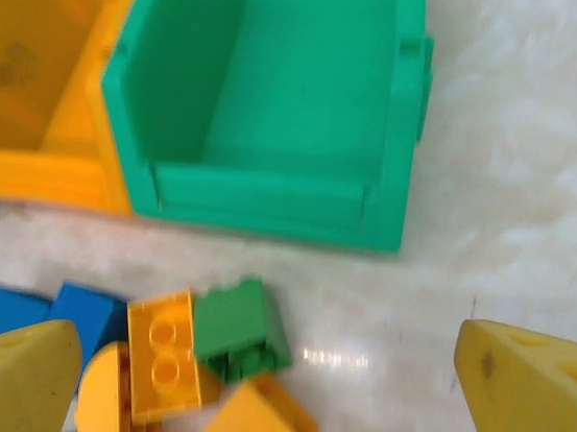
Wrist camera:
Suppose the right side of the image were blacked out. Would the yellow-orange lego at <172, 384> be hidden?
no
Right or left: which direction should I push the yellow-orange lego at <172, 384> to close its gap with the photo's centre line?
right
